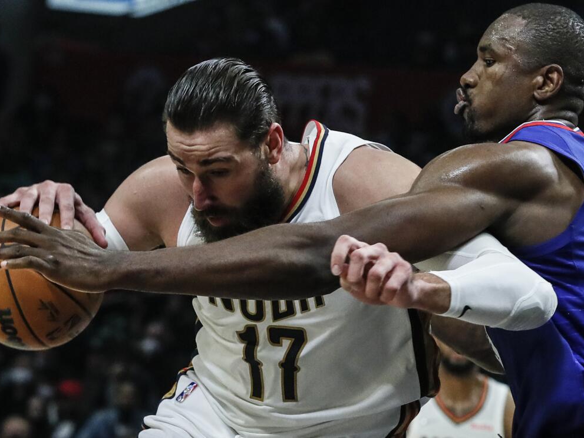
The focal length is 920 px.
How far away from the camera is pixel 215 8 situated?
14.8 m

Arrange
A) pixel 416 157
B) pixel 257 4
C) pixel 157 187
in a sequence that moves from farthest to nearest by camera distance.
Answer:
pixel 257 4 → pixel 416 157 → pixel 157 187

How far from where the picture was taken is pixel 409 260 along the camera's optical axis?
2.50 m

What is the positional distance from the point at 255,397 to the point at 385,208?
3.29 ft

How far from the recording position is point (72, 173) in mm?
11405

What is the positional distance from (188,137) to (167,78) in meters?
9.57

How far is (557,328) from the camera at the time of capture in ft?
8.25

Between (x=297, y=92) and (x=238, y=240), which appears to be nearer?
(x=238, y=240)

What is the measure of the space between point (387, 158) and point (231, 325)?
2.58ft

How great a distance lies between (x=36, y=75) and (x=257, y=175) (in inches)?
407

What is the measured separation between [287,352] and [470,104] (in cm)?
101

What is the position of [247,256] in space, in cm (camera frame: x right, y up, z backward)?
(-12, -10, -247)

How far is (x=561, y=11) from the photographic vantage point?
9.50 ft

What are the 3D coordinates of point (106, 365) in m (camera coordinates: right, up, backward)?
(-1.84, -1.46, -9.15)

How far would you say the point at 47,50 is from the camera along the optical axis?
1249 cm

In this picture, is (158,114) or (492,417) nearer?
(492,417)

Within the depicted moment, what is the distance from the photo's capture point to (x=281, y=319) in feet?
10.1

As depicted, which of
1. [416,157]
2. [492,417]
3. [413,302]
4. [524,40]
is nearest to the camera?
[413,302]

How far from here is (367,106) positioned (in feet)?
40.0

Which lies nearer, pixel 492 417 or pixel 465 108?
pixel 465 108

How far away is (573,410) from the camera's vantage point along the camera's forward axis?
2.49 metres

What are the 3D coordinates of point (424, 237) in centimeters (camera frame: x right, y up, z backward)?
(36, -5, -247)

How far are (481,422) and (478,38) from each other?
8.73 m
